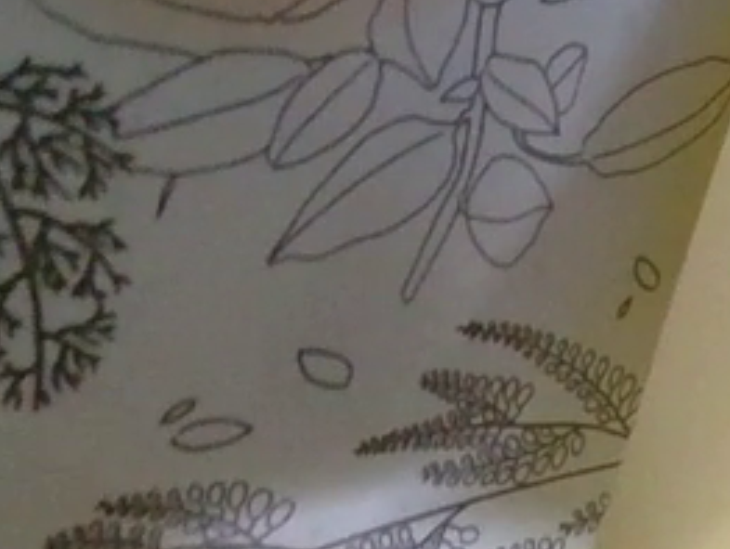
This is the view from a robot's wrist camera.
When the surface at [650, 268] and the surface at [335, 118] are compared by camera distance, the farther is the surface at [650, 268].
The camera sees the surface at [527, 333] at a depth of 10.0 centimetres.
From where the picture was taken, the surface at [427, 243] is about 9.1 centimetres away.
